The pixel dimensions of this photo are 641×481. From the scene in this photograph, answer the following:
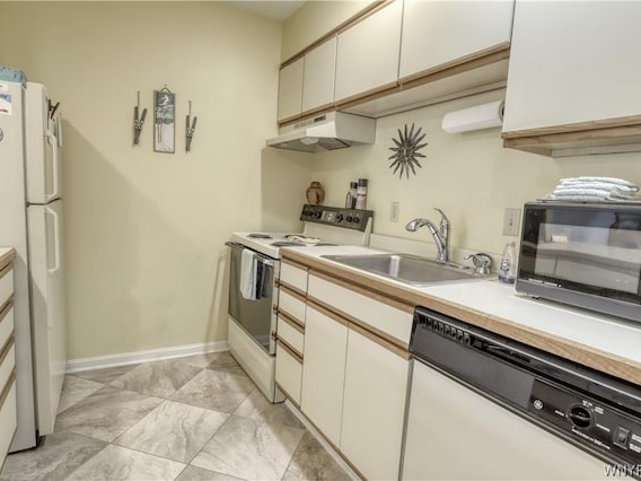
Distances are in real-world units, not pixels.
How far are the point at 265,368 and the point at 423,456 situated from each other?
123 centimetres

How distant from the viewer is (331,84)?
2.30 metres

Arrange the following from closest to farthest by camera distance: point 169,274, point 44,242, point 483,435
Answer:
point 483,435 → point 44,242 → point 169,274

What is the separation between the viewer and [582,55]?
1.12m

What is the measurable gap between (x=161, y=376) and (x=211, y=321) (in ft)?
1.81

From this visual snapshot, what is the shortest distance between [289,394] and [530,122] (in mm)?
1685

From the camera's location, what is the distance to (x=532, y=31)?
1245 millimetres

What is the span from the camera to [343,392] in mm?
1598

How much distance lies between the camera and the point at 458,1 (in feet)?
4.93

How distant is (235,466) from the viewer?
1.70 meters

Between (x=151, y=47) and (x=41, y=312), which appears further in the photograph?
(x=151, y=47)

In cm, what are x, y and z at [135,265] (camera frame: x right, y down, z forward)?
(-130, 18, 261)

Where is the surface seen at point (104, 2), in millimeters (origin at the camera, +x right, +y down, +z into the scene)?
(-1366, -1500, 2329)

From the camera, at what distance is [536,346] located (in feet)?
2.90

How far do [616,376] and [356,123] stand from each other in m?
1.91

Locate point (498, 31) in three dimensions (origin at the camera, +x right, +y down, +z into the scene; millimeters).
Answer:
(636, -750, 1364)

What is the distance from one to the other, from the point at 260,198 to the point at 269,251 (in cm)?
90

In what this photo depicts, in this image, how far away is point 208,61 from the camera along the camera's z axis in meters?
2.67

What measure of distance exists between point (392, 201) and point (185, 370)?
181 cm

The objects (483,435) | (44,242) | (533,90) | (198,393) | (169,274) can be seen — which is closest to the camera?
(483,435)

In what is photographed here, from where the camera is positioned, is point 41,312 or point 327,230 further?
point 327,230

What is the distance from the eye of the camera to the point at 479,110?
1.64 meters

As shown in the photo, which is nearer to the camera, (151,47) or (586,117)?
(586,117)
